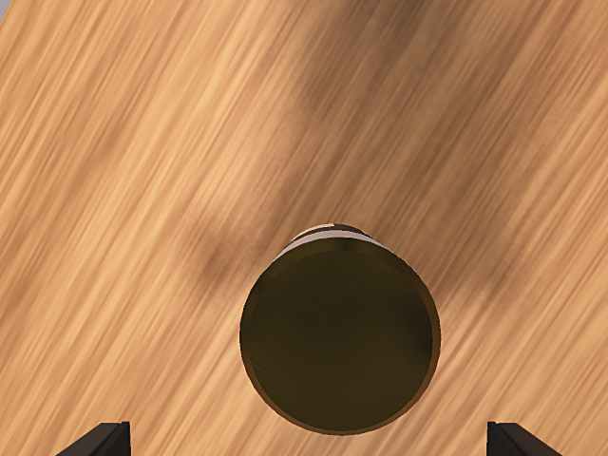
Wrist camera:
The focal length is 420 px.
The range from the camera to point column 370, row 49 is 25 cm.
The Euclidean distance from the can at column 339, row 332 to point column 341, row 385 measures 2 cm.
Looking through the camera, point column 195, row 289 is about 26 cm away.
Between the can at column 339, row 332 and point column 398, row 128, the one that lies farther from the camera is point column 398, row 128.
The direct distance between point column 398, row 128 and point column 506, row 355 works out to 15 cm.
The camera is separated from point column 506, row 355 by 26 cm.
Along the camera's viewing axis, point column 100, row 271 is 27 cm out.
